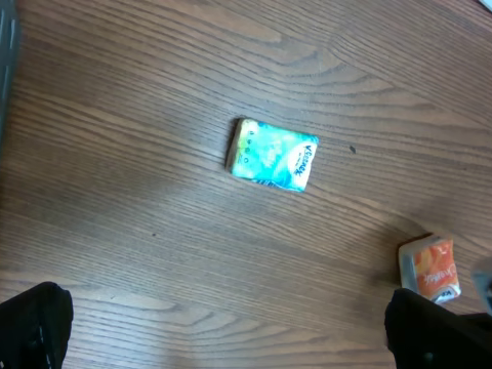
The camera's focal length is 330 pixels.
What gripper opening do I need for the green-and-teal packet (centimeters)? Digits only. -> 5.0
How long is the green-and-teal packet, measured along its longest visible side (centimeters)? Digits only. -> 7.6
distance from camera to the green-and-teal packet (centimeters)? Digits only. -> 29.8
